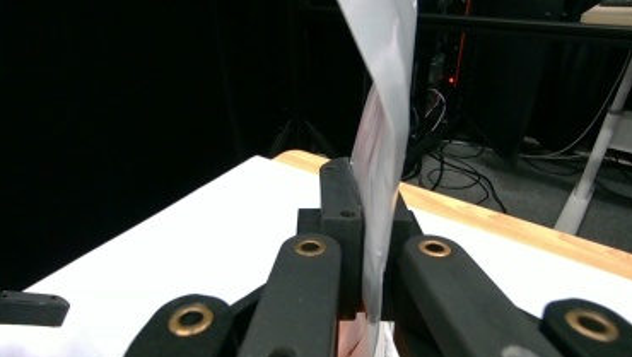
**Question:** I need to know which of the spot at (45, 298) and the spot at (147, 147) is farther from the camera.
**Answer:** spot at (147, 147)

**Question:** Estimate how far from the lens the spot at (385, 4) is. Give it in inches. No need to be exact. Leave out the unit.
**Answer:** 3

**Question:** What's the range from the camera to the spot at (431, 187), in inches? No need to be exact. Leave out the unit.
**Answer:** 66

**Question:** What's the z-distance of the spot at (164, 65) from the camera, in inches? No need to be exact. Leave out the unit.
**Answer:** 39

**Question:** In this picture, how far from the camera is the spot at (561, 210), in inches? No need to be exact. Leave out the unit.
**Answer:** 58

**Question:** Checking: how far is the spot at (419, 171) from my camera right now, in inches? No need to be exact. Leave out the unit.
**Answer:** 70

**Question:** Please estimate how far the spot at (419, 171) lies from the spot at (385, 4). Give it in inches. No need to be exact. Leave out the unit.
**Answer:** 70

**Question:** The spot at (164, 65) to the spot at (45, 298), how far, in inches? No need to be exact. Leave out the unit.
**Answer:** 34

